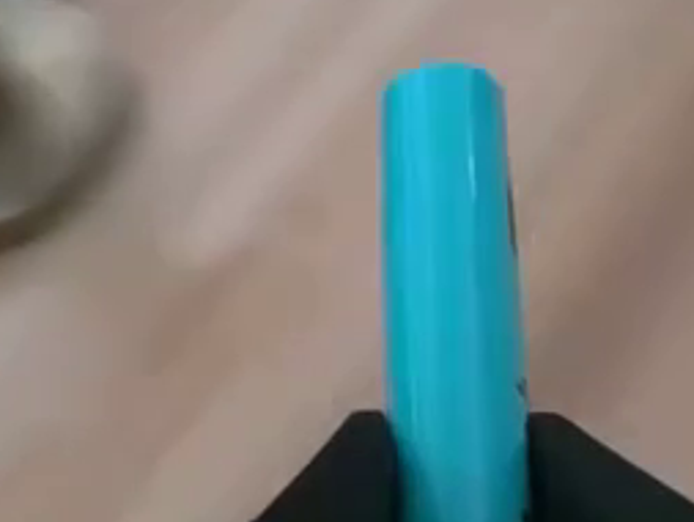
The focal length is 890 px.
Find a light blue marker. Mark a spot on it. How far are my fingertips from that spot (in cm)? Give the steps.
Where the fingertips would meet: pixel (465, 462), depth ≈ 11.0 cm
Light blue marker: pixel (448, 355), depth ≈ 9.6 cm
Forward = object depth − fingertip depth = 9.6 − 11.0 = -1.4 cm
Right of the fingertips ≈ -0.3 cm
Down from the fingertips ≈ -1.4 cm
Distance = √(forward² + right² + down²) = √((-1.4)² + (-0.3)² + (-1.4)²) = 2.0 cm
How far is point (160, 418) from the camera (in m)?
0.234
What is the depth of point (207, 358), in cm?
24.0
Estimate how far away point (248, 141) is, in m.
0.276
